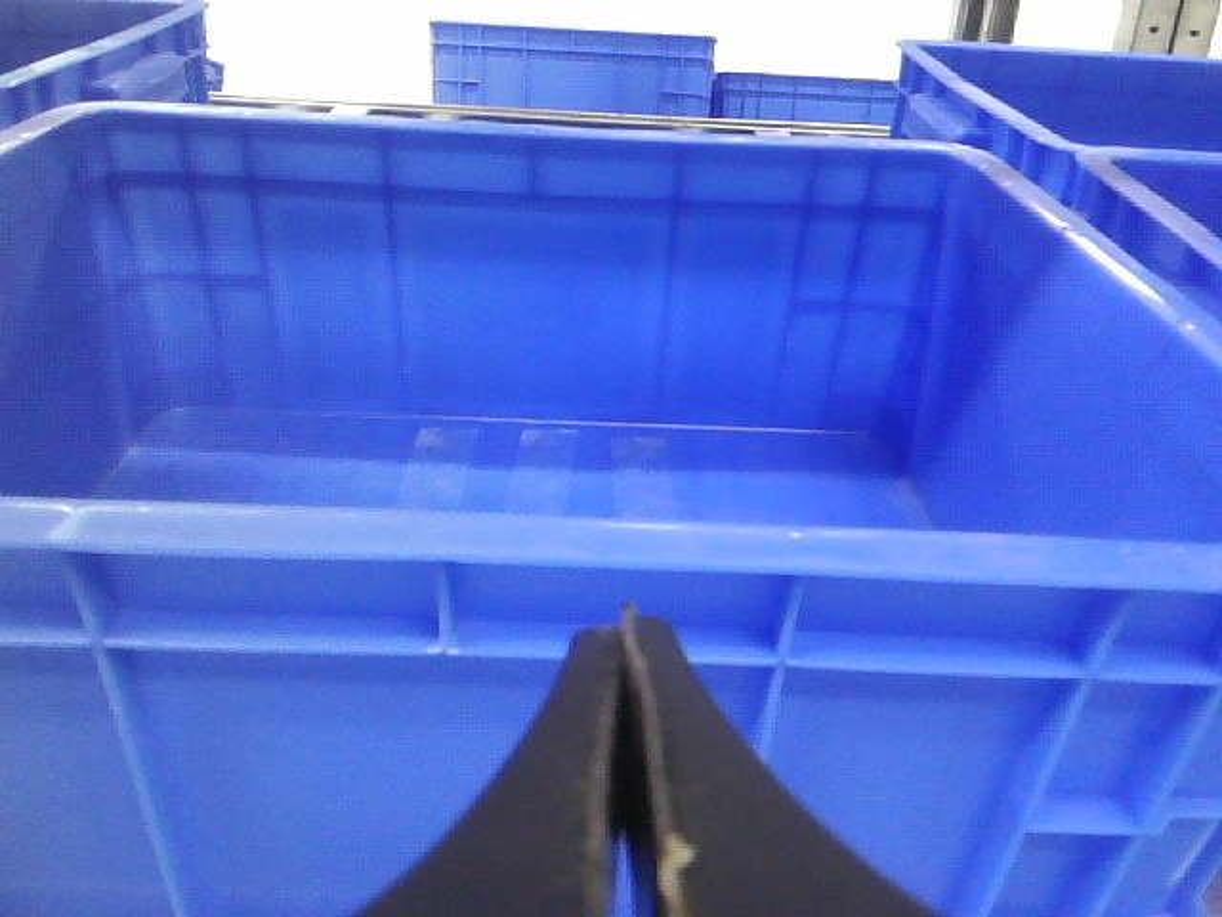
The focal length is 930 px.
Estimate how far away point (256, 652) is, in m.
0.18
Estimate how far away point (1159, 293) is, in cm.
29.2
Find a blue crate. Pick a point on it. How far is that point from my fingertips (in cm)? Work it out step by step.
Where the fingertips would meet: at (623, 693), depth ≈ 11.7 cm
Blue crate: at (485, 65), depth ≈ 118.5 cm
Forward = object depth - fingertip depth = 118.5 - 11.7 = 106.8 cm
Right of the fingertips ≈ -16.8 cm
Down from the fingertips ≈ -50.2 cm
Straight-line distance = sqrt(forward^2 + right^2 + down^2) = sqrt(106.8^2 + (-16.8)^2 + (-50.2)^2) = 119.2 cm
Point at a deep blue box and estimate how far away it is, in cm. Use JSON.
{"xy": [766, 96], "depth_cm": 140.9}
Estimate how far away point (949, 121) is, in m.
0.57
